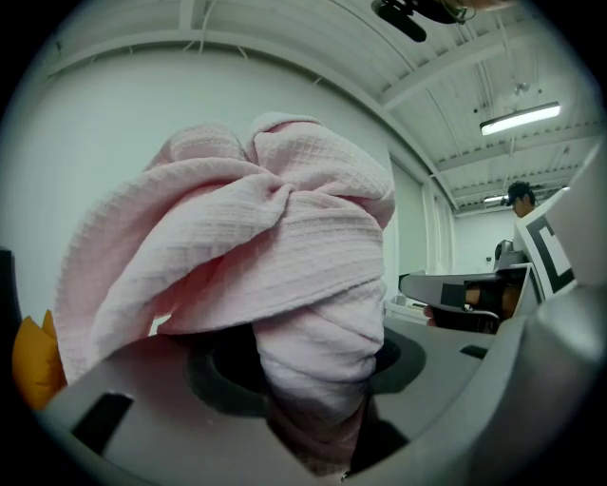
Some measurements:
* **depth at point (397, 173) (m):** 1.71
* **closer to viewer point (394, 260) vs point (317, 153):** point (317, 153)
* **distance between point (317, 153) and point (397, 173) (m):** 2.31
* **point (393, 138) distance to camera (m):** 1.43
